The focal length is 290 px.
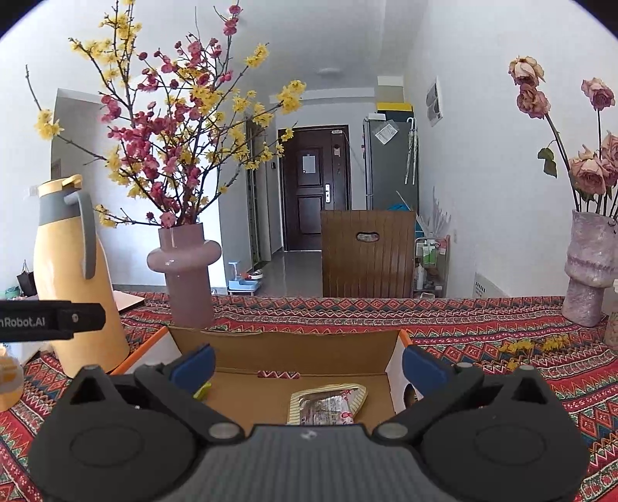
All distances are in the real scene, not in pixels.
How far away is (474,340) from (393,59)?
3.327 meters

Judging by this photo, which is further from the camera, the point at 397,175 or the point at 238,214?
the point at 238,214

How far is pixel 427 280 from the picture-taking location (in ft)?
6.487

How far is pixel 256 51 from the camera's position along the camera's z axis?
42.3cm

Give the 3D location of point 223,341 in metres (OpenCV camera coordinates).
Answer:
(-0.116, 0.085, 0.368)

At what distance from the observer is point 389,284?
1154 mm

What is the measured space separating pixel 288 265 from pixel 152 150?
355.9 cm

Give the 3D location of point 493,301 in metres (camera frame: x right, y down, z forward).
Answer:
(0.431, 0.052, 0.574)

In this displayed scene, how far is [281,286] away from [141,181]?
273.2 centimetres

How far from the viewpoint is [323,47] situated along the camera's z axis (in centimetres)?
236.6

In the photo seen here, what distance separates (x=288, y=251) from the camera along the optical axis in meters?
4.707

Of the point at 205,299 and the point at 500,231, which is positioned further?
the point at 500,231

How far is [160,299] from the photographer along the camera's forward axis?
0.685m

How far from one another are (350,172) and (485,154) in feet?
11.128

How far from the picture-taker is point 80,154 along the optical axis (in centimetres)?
266.6

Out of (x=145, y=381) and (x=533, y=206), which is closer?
(x=145, y=381)

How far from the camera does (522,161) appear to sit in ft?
2.679

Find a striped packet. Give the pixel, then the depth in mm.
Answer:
(328,403), 285 mm
